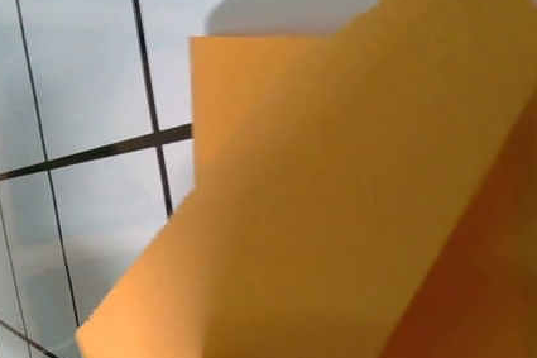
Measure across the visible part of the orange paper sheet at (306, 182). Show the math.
Real size ≈ 3.7 cm
Edge pixels: (237, 129), (425, 275)
Apparent size = √((425 − 237)² + (275 − 129)²) = 238 px
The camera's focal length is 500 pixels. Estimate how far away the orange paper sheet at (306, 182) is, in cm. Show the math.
Distance = focal length × real size ÷ apparent size = 500 × 3.7 ÷ 238 = 7.8 cm
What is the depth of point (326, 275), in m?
0.078
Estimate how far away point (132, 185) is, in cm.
16.2
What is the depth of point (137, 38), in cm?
14.2
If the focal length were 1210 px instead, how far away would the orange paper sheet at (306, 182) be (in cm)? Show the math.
Distance = focal length × real size ÷ apparent size = 1210 × 3.7 ÷ 238 = 18.8 cm
